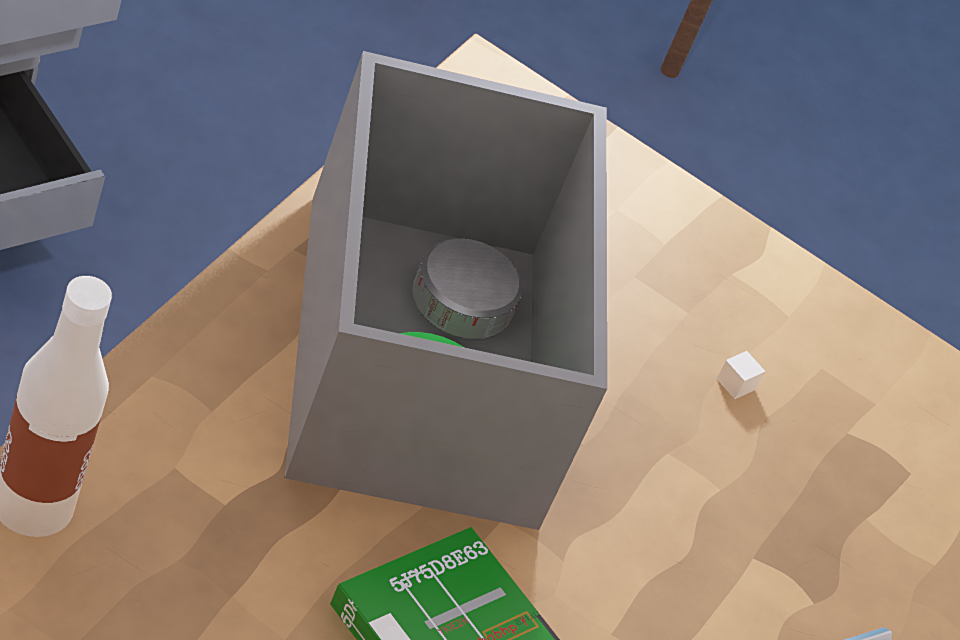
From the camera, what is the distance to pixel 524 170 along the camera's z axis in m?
2.267

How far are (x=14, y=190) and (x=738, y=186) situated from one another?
105.0 centimetres

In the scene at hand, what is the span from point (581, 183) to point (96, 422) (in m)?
0.474

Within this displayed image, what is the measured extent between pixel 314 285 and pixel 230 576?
26.3 cm

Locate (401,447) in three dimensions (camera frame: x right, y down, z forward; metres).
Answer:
(-0.058, 0.094, 2.077)

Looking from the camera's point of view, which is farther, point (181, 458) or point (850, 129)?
point (850, 129)

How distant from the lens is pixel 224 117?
3.656 metres

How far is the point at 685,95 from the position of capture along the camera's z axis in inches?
155.37

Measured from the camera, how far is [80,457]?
1.955 meters

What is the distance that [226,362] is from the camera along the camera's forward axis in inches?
85.33

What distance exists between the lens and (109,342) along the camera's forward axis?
3.345 m

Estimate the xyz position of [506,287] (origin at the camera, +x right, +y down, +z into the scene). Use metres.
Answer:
(0.021, -0.026, 2.253)

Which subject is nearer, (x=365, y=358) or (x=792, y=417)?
(x=365, y=358)

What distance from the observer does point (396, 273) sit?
7.475ft

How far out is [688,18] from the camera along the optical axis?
3.887 m

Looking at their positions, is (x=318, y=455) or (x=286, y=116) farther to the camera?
(x=286, y=116)

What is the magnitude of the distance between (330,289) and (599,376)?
21.3 cm

